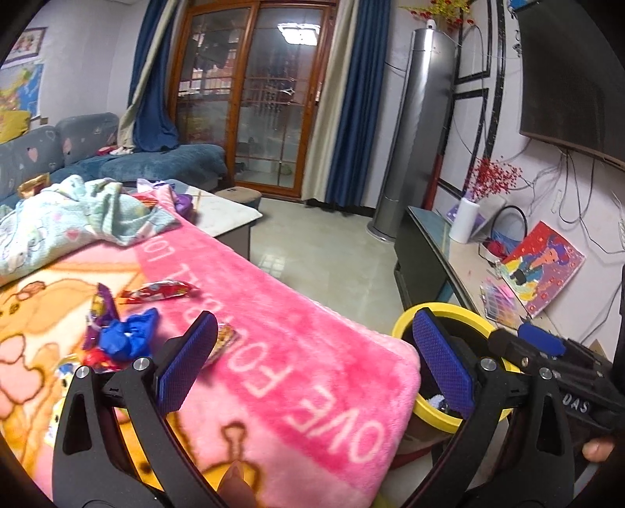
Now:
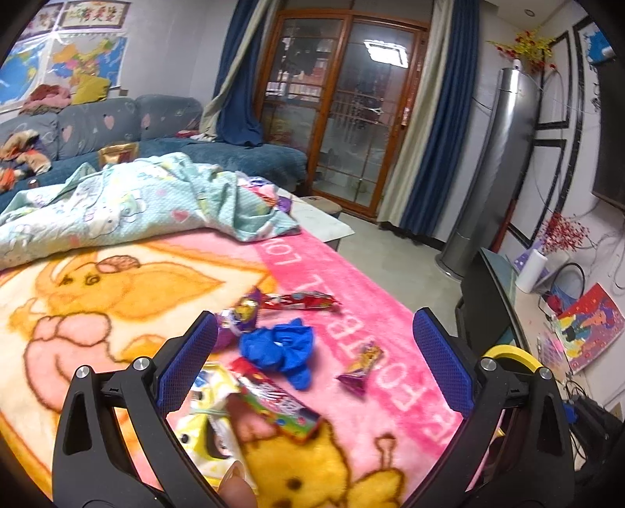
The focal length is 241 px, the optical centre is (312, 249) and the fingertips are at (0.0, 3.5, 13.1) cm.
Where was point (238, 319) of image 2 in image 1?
[94, 316]
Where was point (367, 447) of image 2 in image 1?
[213, 436]
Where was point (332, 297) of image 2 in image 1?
[187, 283]
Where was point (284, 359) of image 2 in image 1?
[131, 347]
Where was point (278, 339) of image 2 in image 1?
[128, 330]
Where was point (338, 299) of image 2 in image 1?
[199, 284]
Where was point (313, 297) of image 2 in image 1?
[168, 286]
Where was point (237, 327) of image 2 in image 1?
[96, 323]
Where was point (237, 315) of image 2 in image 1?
[93, 312]
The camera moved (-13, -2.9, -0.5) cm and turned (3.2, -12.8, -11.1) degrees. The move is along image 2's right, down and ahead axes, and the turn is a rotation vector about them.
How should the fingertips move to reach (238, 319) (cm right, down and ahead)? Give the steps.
Match in image 1: (94, 316)
Lens distortion: too large to triangulate
Depth ≈ 22.5 cm
Right of the camera ≈ -7.4 cm
Down from the camera ≈ 7.1 cm
From the fingertips = (right, down, depth) - fingertips = (-7.4, 7.1, 22.5) - (0.0, 3.5, 13.1) = (-7.4, 3.6, 9.4) cm
Between the fingers? no
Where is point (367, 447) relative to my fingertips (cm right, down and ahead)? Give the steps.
Match in image 1: (213, 436)
Lens distortion: too large to triangulate
Depth ≈ 15.9 cm
Right of the camera ≈ 5.0 cm
Down from the camera ≈ 18.0 cm
From the fingertips = (right, down, depth) - fingertips = (5.0, 18.0, 15.9) - (0.0, 3.5, 13.1) = (5.0, 14.5, 2.8) cm
Between the fingers? no
